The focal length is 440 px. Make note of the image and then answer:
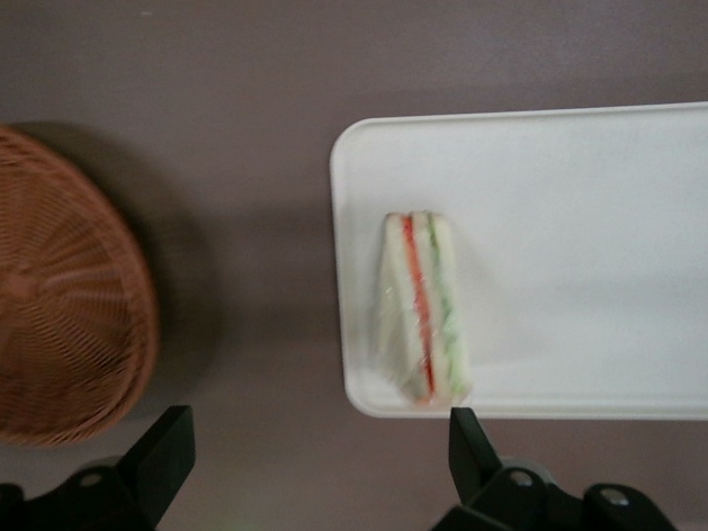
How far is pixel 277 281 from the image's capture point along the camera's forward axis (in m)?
0.39

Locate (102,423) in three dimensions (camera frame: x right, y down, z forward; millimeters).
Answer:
(-224, 141, 386)

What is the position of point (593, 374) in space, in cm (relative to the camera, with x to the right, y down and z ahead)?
(21.5, 9.8, 38.7)

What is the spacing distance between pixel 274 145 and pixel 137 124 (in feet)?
0.37

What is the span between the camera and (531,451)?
0.42m

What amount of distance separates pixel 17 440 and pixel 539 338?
0.48 metres

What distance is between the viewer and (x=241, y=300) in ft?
1.31

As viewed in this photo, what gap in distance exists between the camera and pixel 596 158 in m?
0.33

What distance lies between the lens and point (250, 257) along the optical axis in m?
0.39

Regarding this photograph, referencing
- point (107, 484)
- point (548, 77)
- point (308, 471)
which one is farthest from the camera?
point (308, 471)

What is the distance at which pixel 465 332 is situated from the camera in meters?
0.39

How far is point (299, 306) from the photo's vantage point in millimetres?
396

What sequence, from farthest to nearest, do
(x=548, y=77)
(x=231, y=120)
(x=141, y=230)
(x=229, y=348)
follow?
(x=229, y=348)
(x=141, y=230)
(x=231, y=120)
(x=548, y=77)

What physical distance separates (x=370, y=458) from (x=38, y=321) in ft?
1.13

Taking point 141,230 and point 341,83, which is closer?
point 341,83

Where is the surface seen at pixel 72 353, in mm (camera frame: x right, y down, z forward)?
(-267, 84, 413)

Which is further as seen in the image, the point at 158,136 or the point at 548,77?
the point at 158,136

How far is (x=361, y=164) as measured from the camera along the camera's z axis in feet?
1.15

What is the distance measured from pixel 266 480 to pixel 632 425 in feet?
1.21

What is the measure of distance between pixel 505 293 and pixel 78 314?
0.38 m

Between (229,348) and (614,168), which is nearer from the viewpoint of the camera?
(614,168)

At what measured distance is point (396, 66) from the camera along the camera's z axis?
32.8 cm

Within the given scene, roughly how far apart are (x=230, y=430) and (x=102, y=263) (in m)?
0.20
